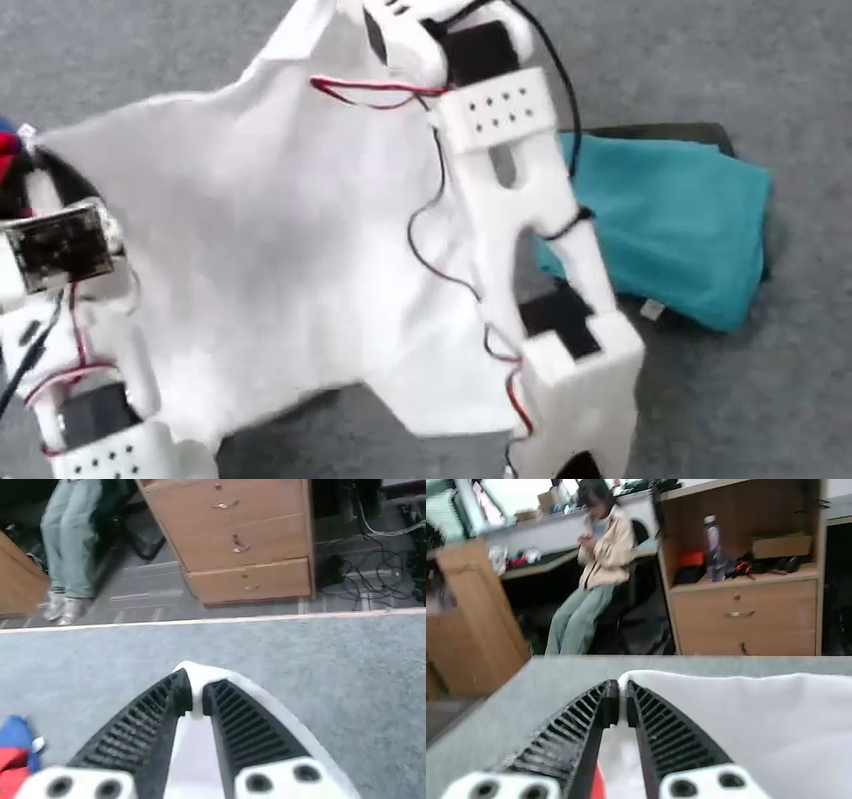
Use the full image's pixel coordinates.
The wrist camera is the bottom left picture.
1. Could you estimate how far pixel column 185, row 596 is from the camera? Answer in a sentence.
From the lens, pixel column 185, row 596 is about 150.2 centimetres away.
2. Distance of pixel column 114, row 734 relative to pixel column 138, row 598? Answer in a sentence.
Between pixel column 138, row 598 and pixel column 114, row 734, the distance is 158.4 centimetres.
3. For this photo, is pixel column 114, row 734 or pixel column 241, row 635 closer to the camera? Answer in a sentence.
Out of pixel column 114, row 734 and pixel column 241, row 635, closest to the camera is pixel column 114, row 734.
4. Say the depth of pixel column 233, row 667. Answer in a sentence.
The distance between the lens and pixel column 233, row 667 is 37.5 centimetres.
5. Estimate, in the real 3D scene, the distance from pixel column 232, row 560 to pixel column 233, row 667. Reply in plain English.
Straight-line distance, pixel column 232, row 560 to pixel column 233, row 667: 82.3 centimetres.
